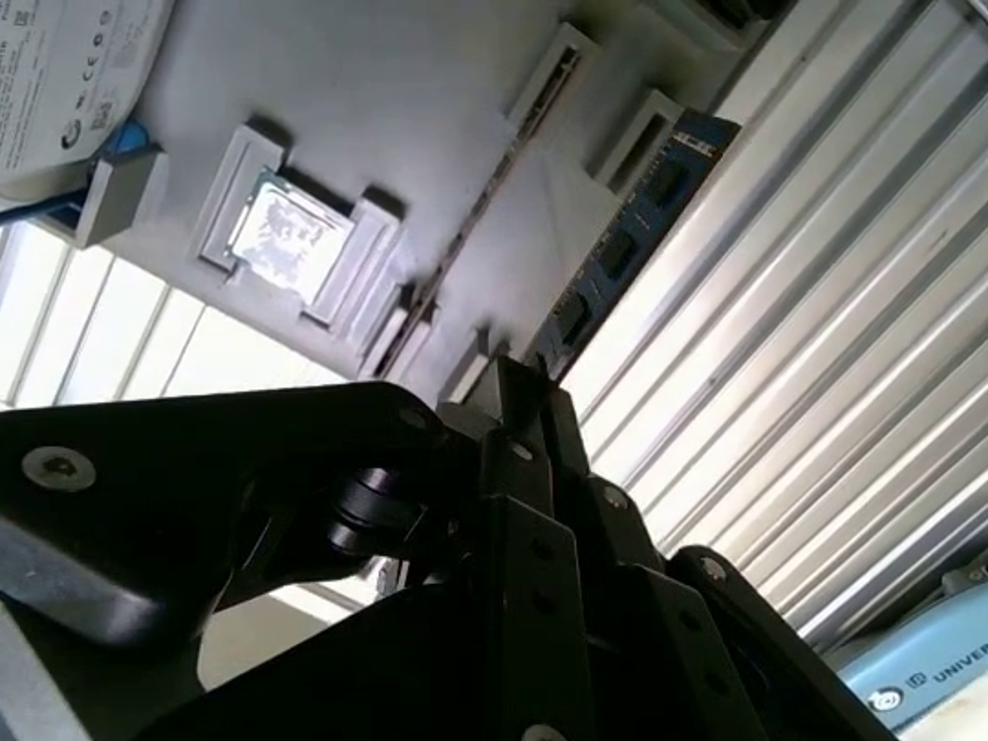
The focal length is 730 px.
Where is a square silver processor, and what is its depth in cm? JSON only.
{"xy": [291, 238], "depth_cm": 26.6}
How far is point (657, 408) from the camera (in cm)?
32.3
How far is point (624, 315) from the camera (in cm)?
30.2
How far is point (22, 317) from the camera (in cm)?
30.1
